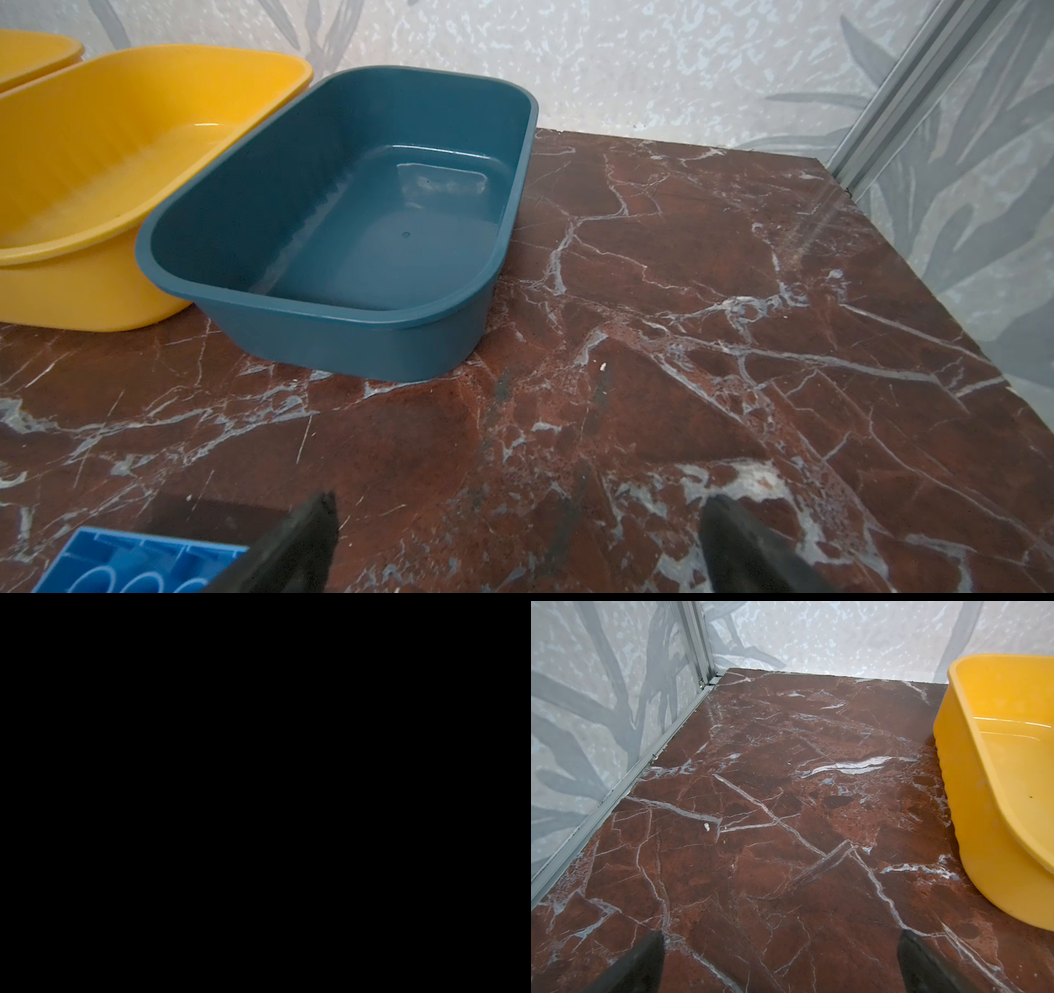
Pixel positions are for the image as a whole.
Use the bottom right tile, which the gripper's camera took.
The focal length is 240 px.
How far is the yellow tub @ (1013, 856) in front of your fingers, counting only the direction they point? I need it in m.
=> 0.041 meters
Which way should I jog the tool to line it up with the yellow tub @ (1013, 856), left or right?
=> Right
